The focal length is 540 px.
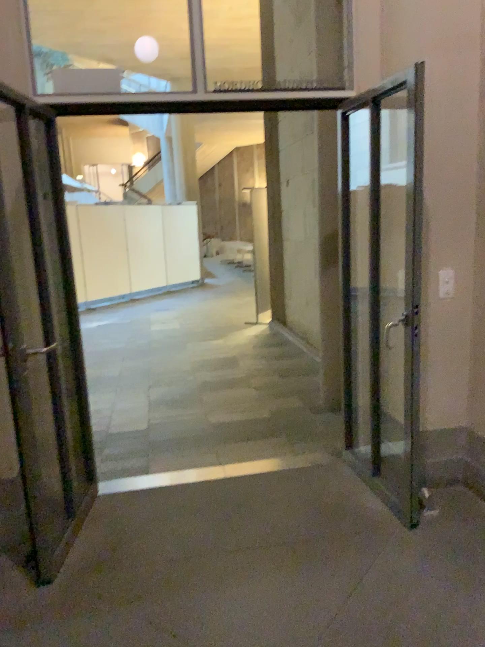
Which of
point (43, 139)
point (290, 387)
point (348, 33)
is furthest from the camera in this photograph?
point (290, 387)

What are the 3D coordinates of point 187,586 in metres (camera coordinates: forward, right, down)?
(2.31, -0.23, 1.16)

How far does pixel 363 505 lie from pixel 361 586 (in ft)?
2.14

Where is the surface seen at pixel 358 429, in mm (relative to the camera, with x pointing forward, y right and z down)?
(3434, 749, 723)

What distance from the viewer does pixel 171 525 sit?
9.10 ft

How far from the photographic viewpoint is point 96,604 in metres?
2.23

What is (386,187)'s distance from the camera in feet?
9.28

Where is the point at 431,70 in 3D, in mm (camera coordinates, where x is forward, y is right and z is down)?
(2660, 943, -1214)

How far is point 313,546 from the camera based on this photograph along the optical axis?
2.55 m

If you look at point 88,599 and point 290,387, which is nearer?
point 88,599

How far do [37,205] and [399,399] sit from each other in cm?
221

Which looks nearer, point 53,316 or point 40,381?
point 40,381

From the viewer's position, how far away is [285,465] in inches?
134

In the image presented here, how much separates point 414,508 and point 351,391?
0.92m

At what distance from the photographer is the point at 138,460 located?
11.6 ft

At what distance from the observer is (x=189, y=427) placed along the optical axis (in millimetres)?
4055

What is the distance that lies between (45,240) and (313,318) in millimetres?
2631

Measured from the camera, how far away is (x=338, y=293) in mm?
3809

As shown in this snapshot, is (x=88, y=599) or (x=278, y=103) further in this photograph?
(x=278, y=103)

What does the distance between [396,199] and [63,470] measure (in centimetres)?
221

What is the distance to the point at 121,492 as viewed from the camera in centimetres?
314

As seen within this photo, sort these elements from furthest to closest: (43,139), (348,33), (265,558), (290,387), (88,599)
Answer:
(290,387) > (348,33) > (43,139) > (265,558) > (88,599)

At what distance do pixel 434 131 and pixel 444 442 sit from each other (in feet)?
5.42
